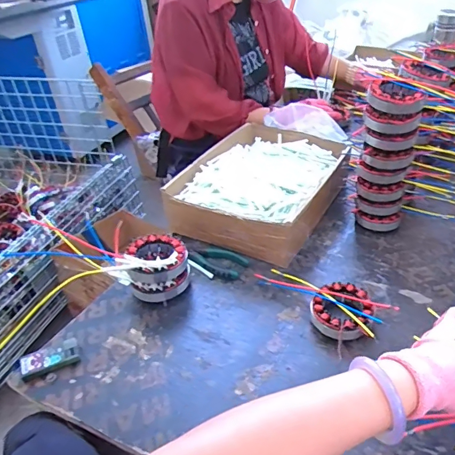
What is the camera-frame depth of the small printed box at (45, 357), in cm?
54.7
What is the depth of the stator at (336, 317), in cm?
59.4
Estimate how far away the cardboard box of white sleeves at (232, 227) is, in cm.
81.2
